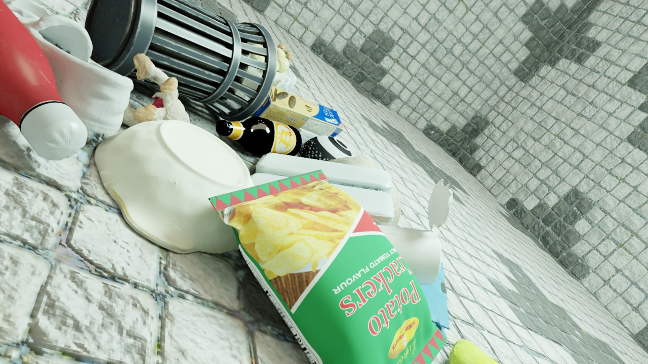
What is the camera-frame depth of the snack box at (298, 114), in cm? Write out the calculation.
Edges: (264, 103), (343, 127)
Actual size parallel to the image plane ≈ 17.4 cm
Size in pixels = √((343 - 264)² + (127 - 103)²) = 83 px
Focal length ≈ 460 px
Depth = focal length × actual size / size in pixels = 460 × 17.4 / 83 = 96.4 cm
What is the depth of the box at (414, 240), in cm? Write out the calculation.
Edges: (388, 239), (452, 191)
Actual size parallel to the image plane ≈ 10.7 cm
Size in pixels = √((452 - 388)² + (239 - 191)²) = 80 px
Depth = focal length × actual size / size in pixels = 460 × 10.7 / 80 = 61.5 cm
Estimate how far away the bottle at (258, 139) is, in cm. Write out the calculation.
Edges: (215, 126), (301, 147)
Actual size parallel to the image plane ≈ 14.2 cm
Size in pixels = √((301 - 215)² + (147 - 126)²) = 89 px
Depth = focal length × actual size / size in pixels = 460 × 14.2 / 89 = 73.4 cm
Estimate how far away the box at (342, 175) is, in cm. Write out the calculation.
Edges: (259, 159), (399, 204)
Actual size parallel to the image plane ≈ 21.2 cm
Size in pixels = √((399 - 259)² + (204 - 159)²) = 147 px
Depth = focal length × actual size / size in pixels = 460 × 21.2 / 147 = 66.3 cm
